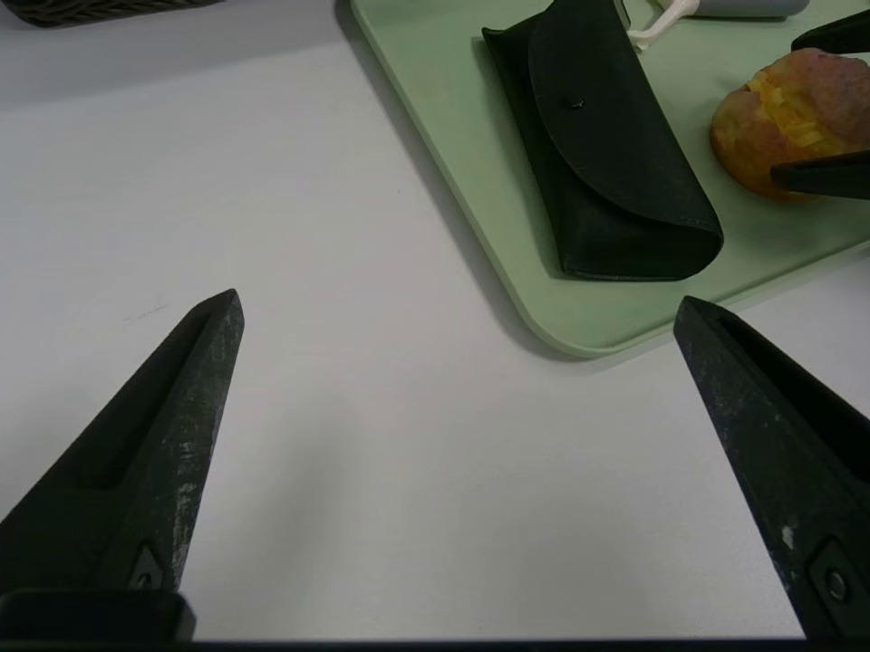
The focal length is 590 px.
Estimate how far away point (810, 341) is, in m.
0.288
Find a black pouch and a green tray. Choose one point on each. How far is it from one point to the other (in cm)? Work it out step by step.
Black pouch: at (627, 205), depth ≈ 25.9 cm
Green tray: at (591, 315), depth ≈ 27.2 cm
Offset across the image ≈ 5.0 cm
Depth offset = 27.2 - 25.9 = 1.3 cm
Straight-line distance = √(offset across the image² + depth offset²) = √(5.0² + 1.3²) = 5.2 cm
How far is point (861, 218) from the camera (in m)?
0.326
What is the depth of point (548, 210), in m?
0.286
